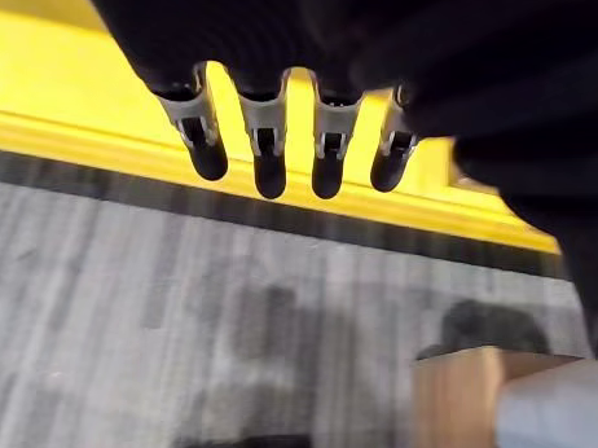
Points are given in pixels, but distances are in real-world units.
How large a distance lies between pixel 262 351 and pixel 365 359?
15.5 centimetres

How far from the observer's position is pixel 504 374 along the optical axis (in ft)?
1.401

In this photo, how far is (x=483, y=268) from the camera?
0.671 m

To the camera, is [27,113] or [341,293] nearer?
[27,113]

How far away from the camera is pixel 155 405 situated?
1.689ft

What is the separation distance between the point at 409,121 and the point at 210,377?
541 millimetres

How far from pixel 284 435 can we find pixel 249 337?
144 mm

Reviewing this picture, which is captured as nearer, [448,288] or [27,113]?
[27,113]

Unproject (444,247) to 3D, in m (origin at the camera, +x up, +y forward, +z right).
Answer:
(-0.042, 0.677, 0.243)

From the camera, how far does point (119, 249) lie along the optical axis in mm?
602

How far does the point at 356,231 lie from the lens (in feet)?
2.196

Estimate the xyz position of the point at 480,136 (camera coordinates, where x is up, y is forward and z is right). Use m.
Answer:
(0.016, 0.078, 0.033)

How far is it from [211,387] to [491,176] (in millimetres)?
535

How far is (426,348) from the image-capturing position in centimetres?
60.0

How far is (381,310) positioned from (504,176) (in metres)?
0.566

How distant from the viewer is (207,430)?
509mm

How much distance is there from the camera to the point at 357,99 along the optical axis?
0.122 m

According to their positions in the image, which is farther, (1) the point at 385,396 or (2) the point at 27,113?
(1) the point at 385,396

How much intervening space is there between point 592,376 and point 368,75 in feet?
1.241

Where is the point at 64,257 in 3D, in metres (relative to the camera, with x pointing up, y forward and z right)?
(-0.049, 0.586, -0.341)

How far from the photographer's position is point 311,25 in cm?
6.8
